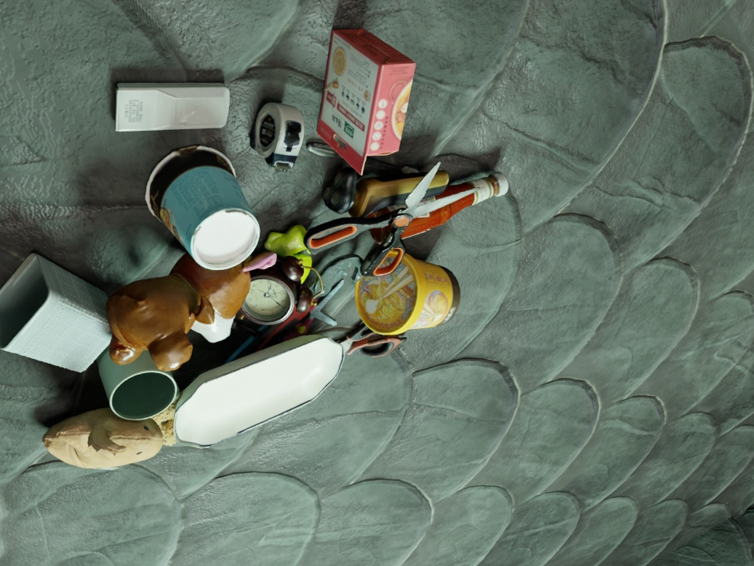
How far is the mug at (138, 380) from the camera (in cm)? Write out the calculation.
Opposite edges: (102, 384), (177, 384)
Actual span across the line of sight ~ 9.5 cm
Apparent span = 177 - 102 = 75 px
Focal length ~ 720 px
Depth = focal length * actual span / apparent span = 720 * 9.5 / 75 = 91.2 cm
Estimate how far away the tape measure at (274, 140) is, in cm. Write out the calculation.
Opposite edges: (278, 102), (278, 170)
Actual span across the line of sight ~ 7.6 cm
Apparent span = 170 - 102 = 68 px
Depth = focal length * actual span / apparent span = 720 * 7.6 / 68 = 80.5 cm
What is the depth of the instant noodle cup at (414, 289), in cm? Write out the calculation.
Opposite edges: (355, 294), (460, 294)
Actual span across the line of sight ~ 15.1 cm
Apparent span = 460 - 355 = 105 px
Depth = focal length * actual span / apparent span = 720 * 15.1 / 105 = 103.5 cm
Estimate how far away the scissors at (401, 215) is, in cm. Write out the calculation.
Opposite edges: (304, 243), (494, 189)
Actual span across the line of sight ~ 25.0 cm
Apparent span = sqrt((494 - 304)**2 + (243 - 189)**2) = 198 px
Depth = focal length * actual span / apparent span = 720 * 25.0 / 198 = 90.9 cm
